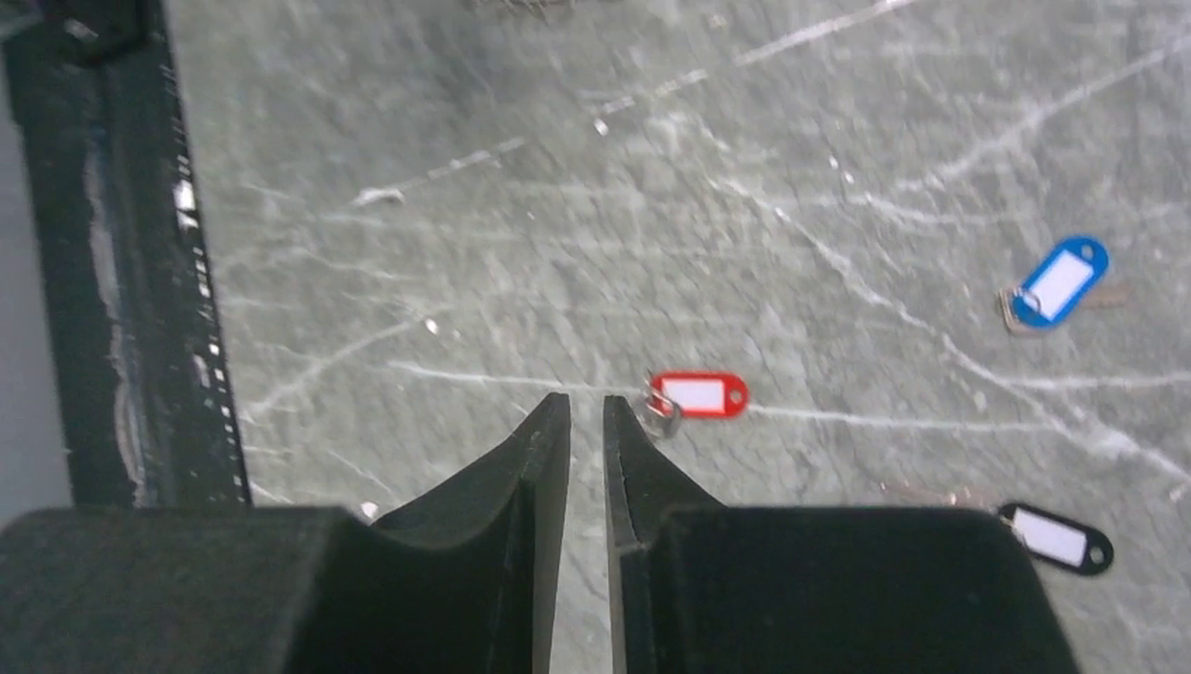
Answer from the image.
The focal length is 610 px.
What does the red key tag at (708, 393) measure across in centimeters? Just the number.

2.2

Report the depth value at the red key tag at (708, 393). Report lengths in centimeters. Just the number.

30.2

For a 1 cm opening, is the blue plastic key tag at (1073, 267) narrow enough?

no

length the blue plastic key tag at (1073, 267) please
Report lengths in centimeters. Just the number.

5.0

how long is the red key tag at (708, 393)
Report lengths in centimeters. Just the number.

4.1

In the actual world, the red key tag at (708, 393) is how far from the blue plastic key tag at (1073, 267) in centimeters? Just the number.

17.4

